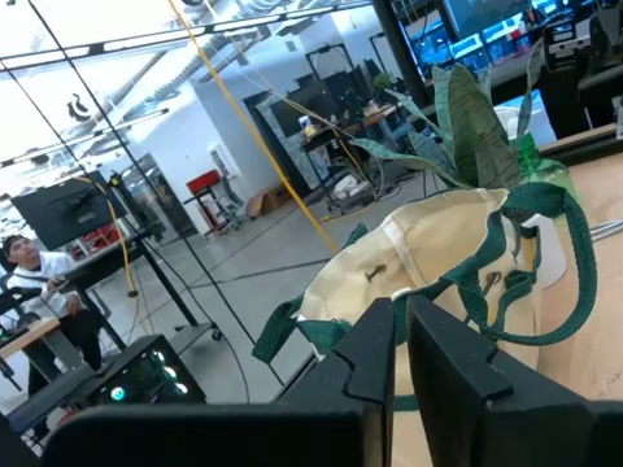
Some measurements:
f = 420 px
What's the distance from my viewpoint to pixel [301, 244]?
~4.32 m
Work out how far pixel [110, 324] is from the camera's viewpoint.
~2.93 m
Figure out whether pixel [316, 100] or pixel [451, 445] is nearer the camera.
Pixel [451, 445]
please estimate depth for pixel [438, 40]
~1.02 m
